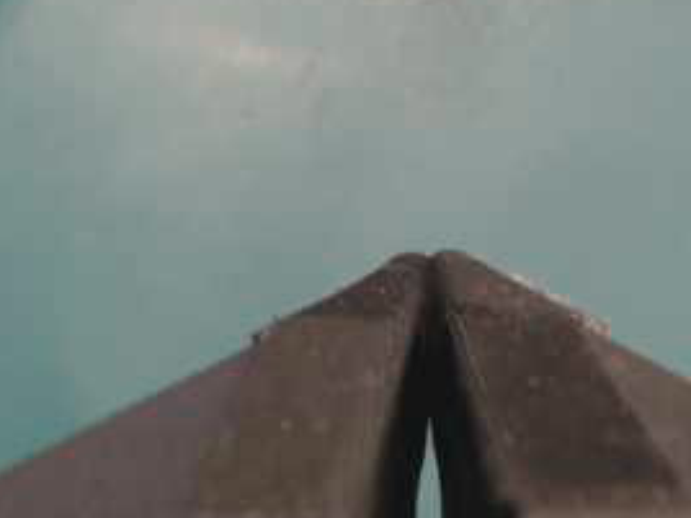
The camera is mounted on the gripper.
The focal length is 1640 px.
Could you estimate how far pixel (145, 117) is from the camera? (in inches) 12.4
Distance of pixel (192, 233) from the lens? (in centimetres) 30.2
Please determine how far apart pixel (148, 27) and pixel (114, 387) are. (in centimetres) 8.0
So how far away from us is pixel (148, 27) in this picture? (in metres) 0.326
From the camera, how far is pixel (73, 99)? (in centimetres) 31.6
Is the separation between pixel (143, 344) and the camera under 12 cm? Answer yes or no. no
